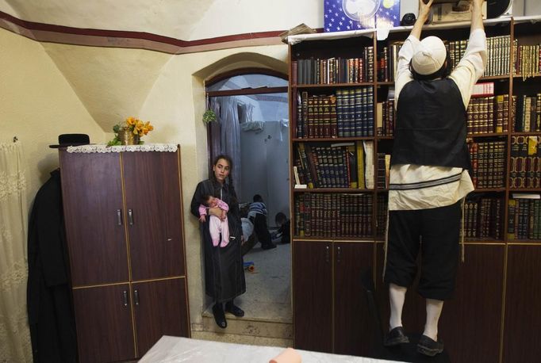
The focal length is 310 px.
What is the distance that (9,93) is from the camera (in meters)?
2.10

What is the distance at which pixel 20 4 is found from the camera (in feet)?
6.89

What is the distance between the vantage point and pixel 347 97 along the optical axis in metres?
2.11

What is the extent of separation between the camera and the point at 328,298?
219cm

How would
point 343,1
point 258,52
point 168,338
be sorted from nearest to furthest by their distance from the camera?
1. point 168,338
2. point 343,1
3. point 258,52

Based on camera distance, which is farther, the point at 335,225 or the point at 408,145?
the point at 335,225

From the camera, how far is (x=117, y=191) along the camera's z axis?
223cm

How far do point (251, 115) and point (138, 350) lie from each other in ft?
13.4

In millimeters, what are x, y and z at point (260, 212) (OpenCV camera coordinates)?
(-146, 461, 4582)

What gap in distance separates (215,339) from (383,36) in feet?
8.63

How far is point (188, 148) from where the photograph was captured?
2627mm

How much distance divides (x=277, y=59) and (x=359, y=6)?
682 millimetres

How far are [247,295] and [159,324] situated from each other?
926mm

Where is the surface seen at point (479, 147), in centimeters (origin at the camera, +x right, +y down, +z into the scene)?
(135, -22, 200)

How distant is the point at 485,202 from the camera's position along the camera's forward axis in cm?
205

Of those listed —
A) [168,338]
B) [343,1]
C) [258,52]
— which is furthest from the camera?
[258,52]

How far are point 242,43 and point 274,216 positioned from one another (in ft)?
11.8

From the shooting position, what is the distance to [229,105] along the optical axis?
4574 millimetres

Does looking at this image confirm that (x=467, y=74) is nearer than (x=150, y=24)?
Yes

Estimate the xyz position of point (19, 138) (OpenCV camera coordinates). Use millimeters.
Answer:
(-1751, -302, 2172)

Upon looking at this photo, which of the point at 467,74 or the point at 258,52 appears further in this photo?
the point at 258,52

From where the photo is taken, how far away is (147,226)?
2307 mm

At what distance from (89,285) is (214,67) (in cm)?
194
